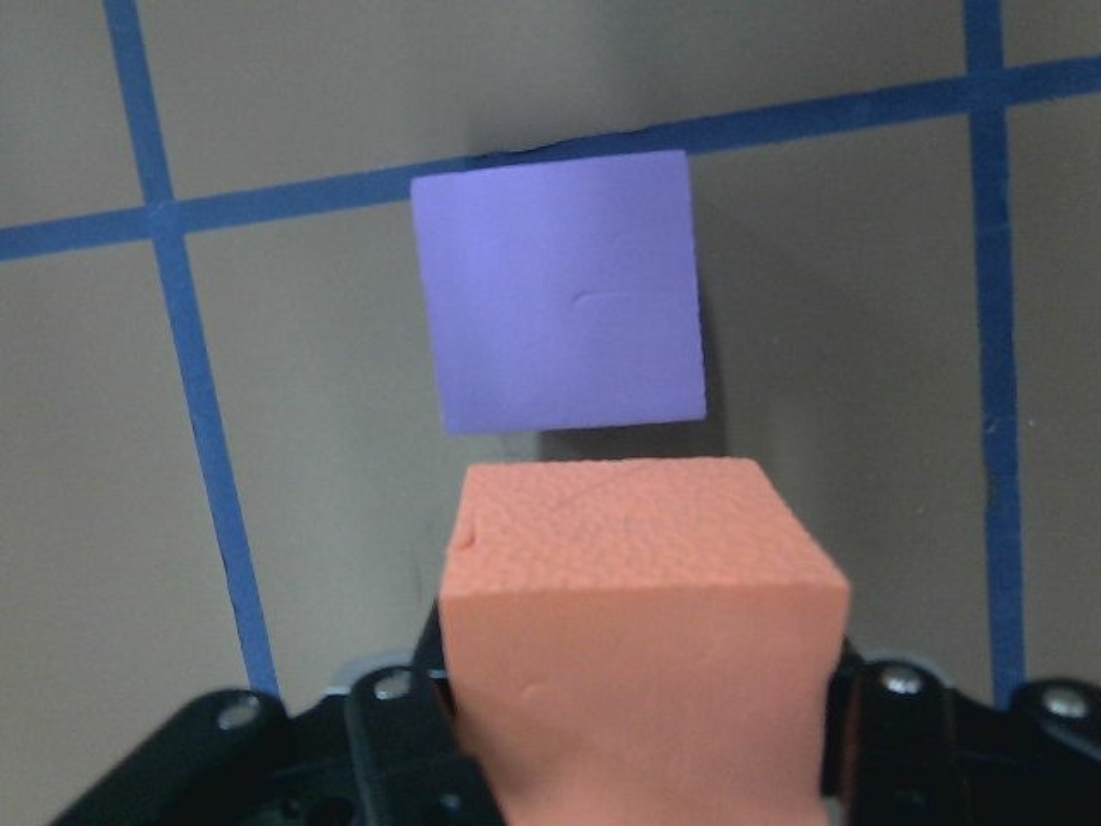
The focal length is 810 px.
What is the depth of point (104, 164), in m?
0.241
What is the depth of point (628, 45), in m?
0.223
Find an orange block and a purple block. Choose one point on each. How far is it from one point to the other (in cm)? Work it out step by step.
Orange block: pixel (644, 611), depth ≈ 11.5 cm
Purple block: pixel (559, 265), depth ≈ 17.7 cm
Gap across the image ≈ 6.2 cm
Depth gap = 17.7 - 11.5 = 6.2 cm
Distance = sqrt(gap across the image^2 + depth gap^2) = sqrt(6.2^2 + 6.2^2) = 8.8 cm
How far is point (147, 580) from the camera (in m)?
0.266
